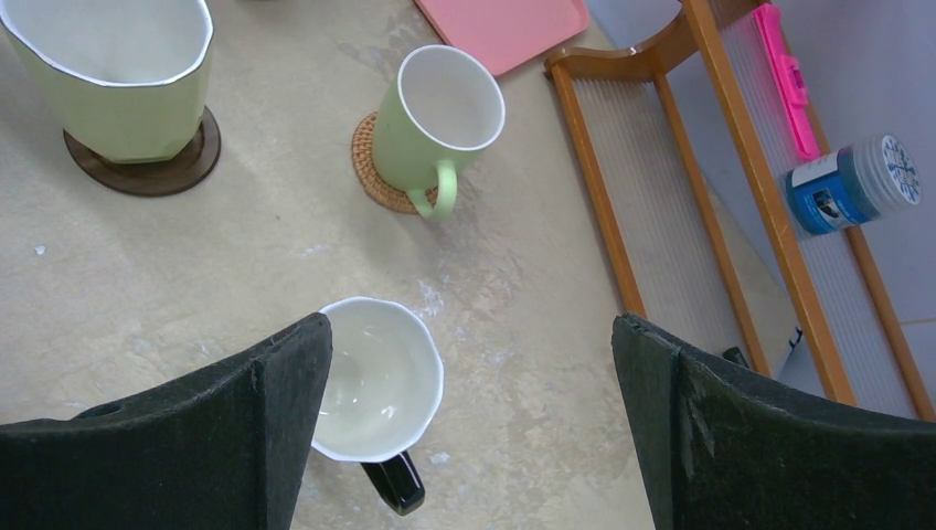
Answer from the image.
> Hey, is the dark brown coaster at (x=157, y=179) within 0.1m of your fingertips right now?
No
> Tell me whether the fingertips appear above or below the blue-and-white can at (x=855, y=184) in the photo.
Below
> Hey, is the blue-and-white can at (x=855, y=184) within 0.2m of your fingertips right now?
No
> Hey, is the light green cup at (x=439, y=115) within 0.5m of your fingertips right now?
Yes
